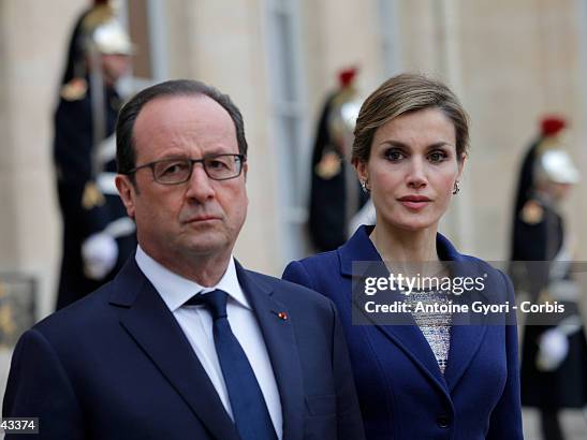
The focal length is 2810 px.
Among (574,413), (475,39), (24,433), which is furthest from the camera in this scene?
(475,39)

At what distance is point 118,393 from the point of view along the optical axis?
5156mm

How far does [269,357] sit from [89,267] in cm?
812

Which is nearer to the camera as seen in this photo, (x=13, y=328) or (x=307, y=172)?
(x=13, y=328)

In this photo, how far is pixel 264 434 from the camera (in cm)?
531

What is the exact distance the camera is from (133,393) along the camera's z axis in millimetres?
5184

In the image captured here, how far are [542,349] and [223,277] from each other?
41.6 ft

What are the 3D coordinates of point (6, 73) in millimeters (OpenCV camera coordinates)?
(-1635, -836, 16015)

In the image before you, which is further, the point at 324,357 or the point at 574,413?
the point at 574,413

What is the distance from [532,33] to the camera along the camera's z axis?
102 feet

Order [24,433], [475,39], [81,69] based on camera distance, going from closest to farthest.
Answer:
1. [24,433]
2. [81,69]
3. [475,39]

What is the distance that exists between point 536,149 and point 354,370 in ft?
47.3

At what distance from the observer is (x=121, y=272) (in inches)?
221

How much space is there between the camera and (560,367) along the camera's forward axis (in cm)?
1834

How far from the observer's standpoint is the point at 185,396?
5.20 metres

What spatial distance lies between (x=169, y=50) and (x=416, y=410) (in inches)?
591

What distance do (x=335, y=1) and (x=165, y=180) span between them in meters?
19.7

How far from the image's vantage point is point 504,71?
3114cm

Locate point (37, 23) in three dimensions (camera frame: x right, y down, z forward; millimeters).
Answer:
(-1498, -1150, 16390)

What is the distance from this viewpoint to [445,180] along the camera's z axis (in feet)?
20.6

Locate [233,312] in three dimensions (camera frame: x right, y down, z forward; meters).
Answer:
(-0.12, 0.18, 5.59)

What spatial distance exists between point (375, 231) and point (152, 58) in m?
14.2

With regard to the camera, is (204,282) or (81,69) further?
(81,69)
